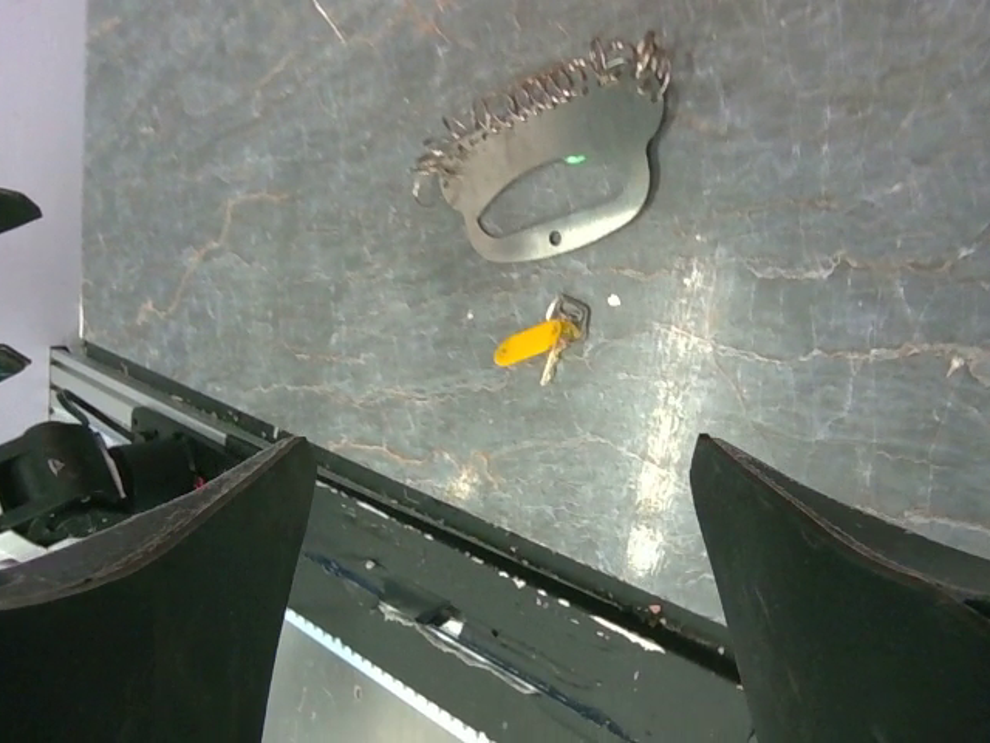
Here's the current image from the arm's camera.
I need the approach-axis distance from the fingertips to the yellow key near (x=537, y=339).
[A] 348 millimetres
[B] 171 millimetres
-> B
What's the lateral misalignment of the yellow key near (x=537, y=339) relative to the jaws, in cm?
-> 1.9 centimetres to the right
